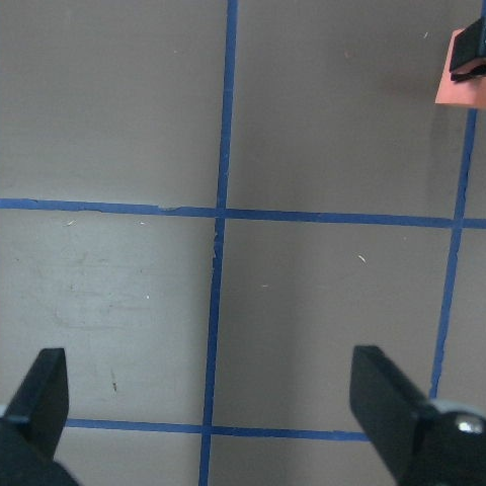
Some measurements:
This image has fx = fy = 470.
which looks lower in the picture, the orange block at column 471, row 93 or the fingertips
In the picture, the fingertips appear lower than the orange block at column 471, row 93.

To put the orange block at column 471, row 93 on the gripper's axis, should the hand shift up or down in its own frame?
Move up.

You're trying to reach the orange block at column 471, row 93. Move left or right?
Looks like right.

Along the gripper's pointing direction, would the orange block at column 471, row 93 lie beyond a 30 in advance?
No

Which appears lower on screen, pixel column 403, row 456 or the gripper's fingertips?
Pixel column 403, row 456 is lower in the photo.

